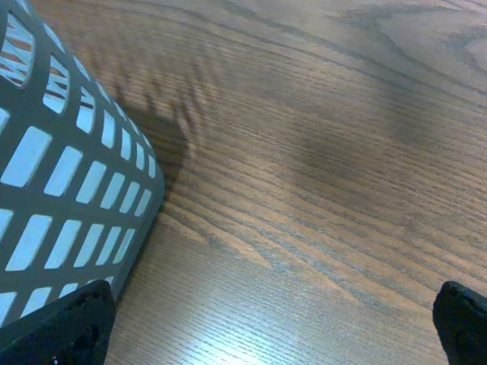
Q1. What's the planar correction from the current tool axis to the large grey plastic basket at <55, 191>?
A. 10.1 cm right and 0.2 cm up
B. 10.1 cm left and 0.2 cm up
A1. B

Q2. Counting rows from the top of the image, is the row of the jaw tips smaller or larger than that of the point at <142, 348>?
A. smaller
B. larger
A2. A

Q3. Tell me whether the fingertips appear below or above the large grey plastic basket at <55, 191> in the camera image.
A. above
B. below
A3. B

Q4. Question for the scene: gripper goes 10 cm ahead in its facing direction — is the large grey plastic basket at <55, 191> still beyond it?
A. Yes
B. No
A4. B

